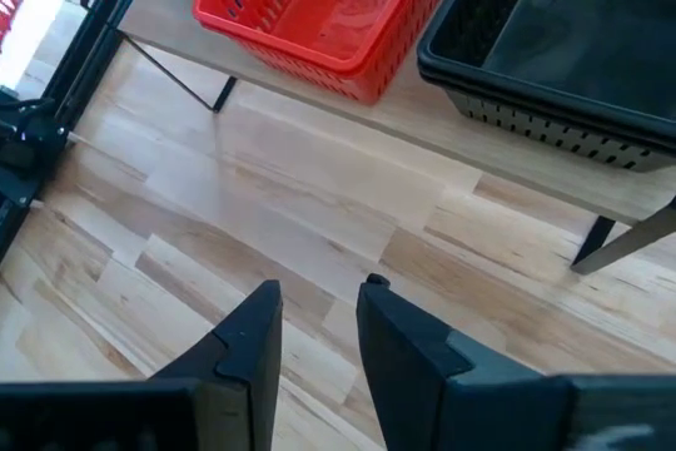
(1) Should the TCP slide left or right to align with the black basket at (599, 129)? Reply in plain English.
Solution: In the photo, the black basket at (599, 129) is found to the right of the gripper.
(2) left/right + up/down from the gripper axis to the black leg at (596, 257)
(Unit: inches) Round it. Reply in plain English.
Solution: To center the black leg at (596, 257) on the tool axis, the gripper moves 7 inches to the right and 2 inches down.
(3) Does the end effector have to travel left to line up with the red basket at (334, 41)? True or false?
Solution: false
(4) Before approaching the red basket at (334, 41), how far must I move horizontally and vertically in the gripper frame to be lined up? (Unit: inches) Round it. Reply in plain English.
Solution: To line the gripper up with the red basket at (334, 41) in its own frame, it should move 1 inch to the right and 3 inches up.
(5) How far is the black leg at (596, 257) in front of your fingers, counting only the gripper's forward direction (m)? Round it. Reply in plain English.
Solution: To be level with the black leg at (596, 257), the gripper must still advance 0.13 metres.
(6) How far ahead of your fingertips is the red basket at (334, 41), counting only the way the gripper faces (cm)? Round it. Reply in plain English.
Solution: Ignoring sideways offset, the red basket at (334, 41) is ahead of the fingertips along the gripper's pointing direction by 19 centimetres.
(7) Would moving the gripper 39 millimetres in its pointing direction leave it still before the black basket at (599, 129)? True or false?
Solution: true
